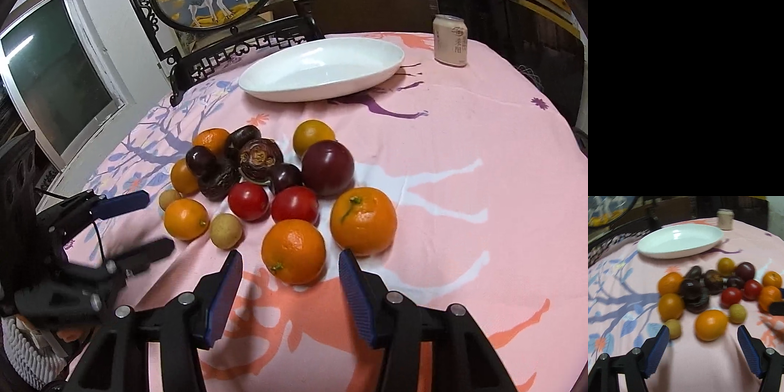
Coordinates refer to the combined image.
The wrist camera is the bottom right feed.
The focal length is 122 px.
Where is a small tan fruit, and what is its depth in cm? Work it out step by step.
Location: (673, 328)
Edges: (670, 319), (678, 338)
Apparent span = √((678 - 670)² + (338 - 319)²) = 21 px
Physical span ≈ 2.5 cm
Distance from the camera = focal length · physical span / apparent span = 122 · 2.5 / 21 = 14.5 cm
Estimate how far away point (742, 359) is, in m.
0.124
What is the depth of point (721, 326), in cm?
13.4
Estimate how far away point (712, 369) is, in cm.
11.9
